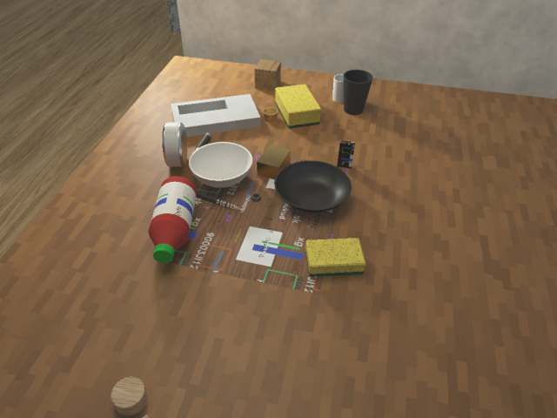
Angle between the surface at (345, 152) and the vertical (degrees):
0
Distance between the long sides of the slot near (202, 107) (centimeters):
4
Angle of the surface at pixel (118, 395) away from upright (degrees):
90
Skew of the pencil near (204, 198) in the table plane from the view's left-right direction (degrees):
25
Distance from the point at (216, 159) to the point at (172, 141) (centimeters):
10
